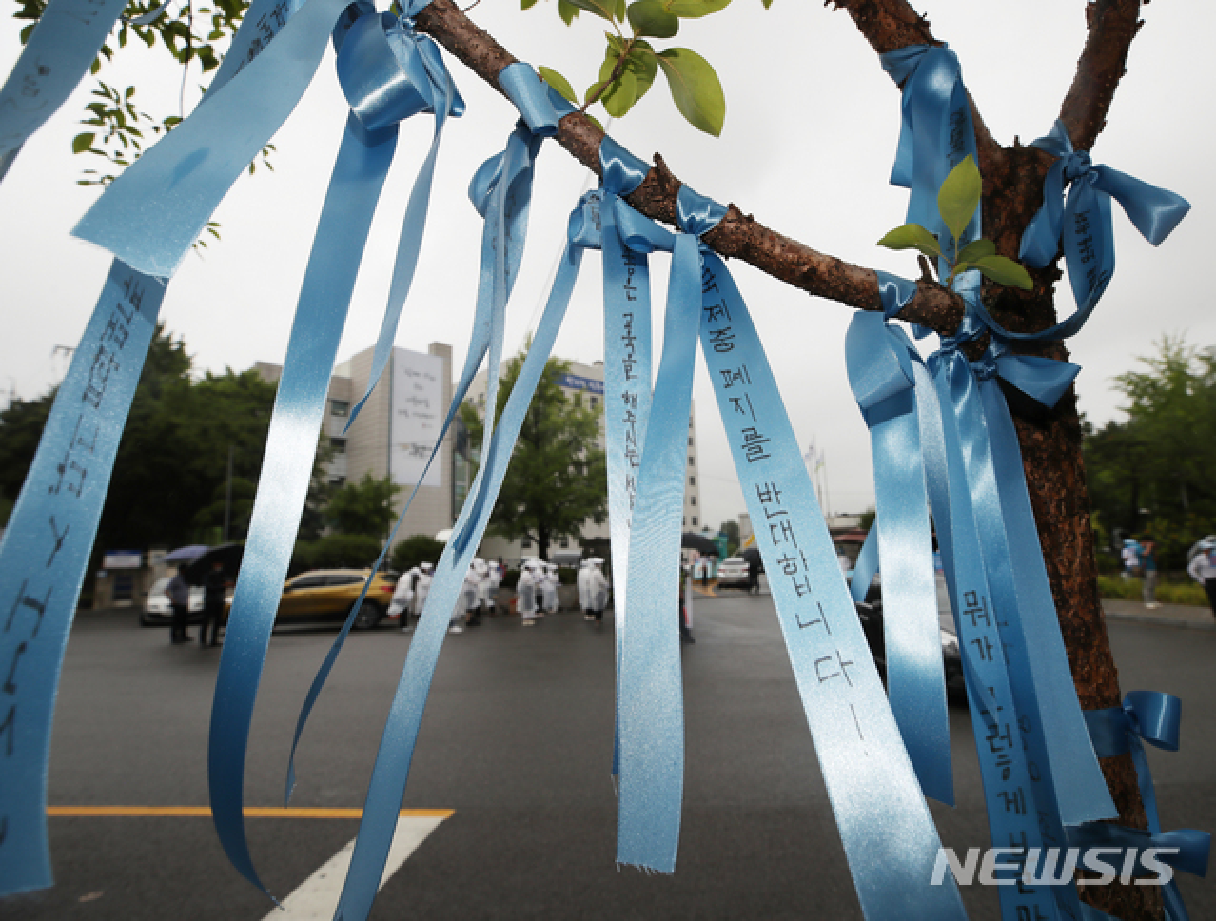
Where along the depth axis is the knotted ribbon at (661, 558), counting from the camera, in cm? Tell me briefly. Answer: The knotted ribbon at (661, 558) has a depth from the camera of 47.6cm.
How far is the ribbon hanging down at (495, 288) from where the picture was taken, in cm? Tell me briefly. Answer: The ribbon hanging down at (495, 288) is at a depth of 50.7cm.
